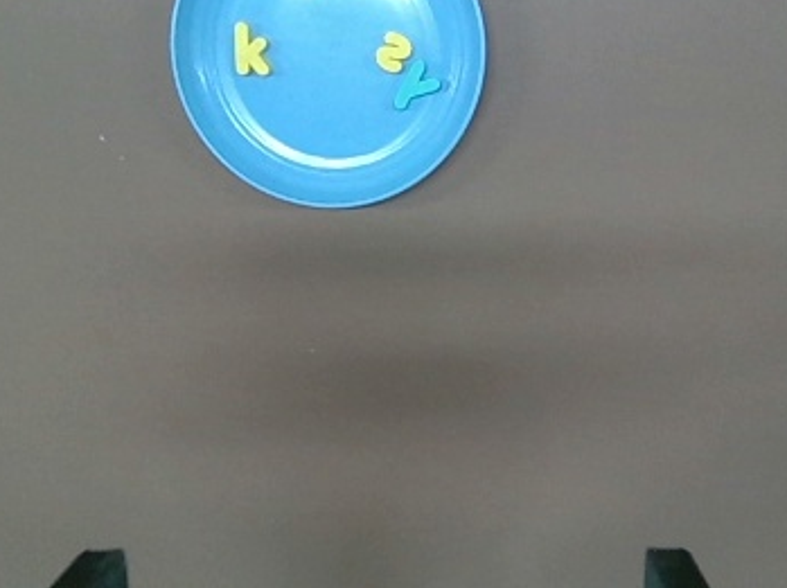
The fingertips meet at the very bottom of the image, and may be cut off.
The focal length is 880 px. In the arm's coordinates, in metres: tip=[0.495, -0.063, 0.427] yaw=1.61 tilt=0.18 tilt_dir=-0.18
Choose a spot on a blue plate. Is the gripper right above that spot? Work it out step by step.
Blue plate: at (222, 118)
Spot straight below the gripper: (453, 162)
Error right in the image ≈ -0.149 m
Error up in the image ≈ 0.034 m
Image right, in the arm's axes = (cos(yaw), sin(yaw)) = (cos(1.61), sin(1.61)) = (-0.039, 0.999)
Image up, in the arm's axes = (-sin(yaw), cos(yaw)) = (-0.999, -0.039)
Move = error right * image right + error up * image up = -0.149 * (-0.039, 0.999) + 0.034 * (-0.999, -0.039) = (-0.028, -0.150) m
New position = tip + move = (0.495, -0.063) + (-0.028, -0.150) = (0.467, -0.213) m
Length of the move = sqrt((-0.028)^2 + (-0.150)^2) = 0.153 m
Lined up (within 0.02 m)? 0.153 >= 0.02, so no
